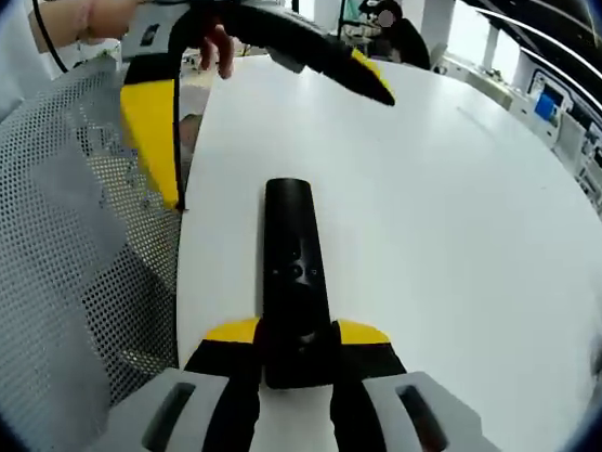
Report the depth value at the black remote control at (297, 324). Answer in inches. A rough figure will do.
4

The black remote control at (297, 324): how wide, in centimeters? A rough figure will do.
3

